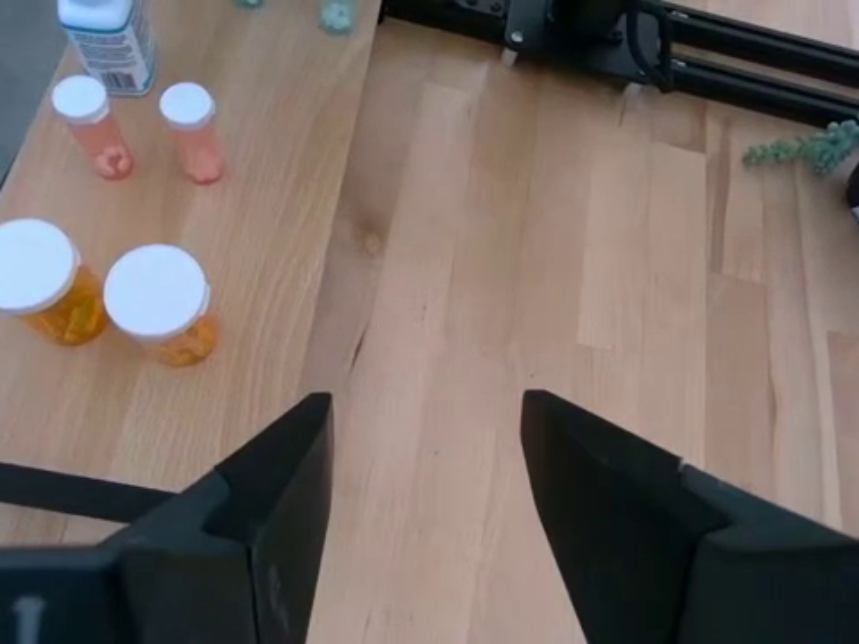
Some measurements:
Pushing the orange-bodied bottle at pixel (79,92) rightward: does that bring it nearer the image centre?
[A] yes
[B] no
=> A
Because of the orange-bodied bottle at pixel (79,92), which side of the frame is the safe lane, left or right?
[A] right
[B] left
=> A
